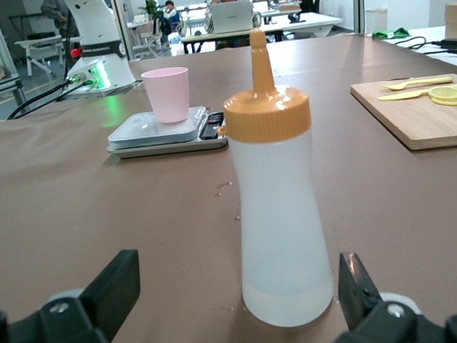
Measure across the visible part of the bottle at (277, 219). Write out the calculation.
True span ≈ 19.9 cm
Edge pixels: (253, 30), (292, 327)
Apparent span = √((292 − 253)² + (327 − 30)²) = 300 px
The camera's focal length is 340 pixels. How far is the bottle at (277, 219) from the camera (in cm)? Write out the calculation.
Depth = focal length × true span / apparent span = 340 × 19.9 / 300 = 22.6 cm
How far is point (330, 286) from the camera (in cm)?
25.5
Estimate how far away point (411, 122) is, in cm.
52.5
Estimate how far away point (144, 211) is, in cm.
40.4
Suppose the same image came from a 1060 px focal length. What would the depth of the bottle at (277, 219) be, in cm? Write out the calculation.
Depth = focal length × true span / apparent span = 1060 × 19.9 / 300 = 70.3 cm
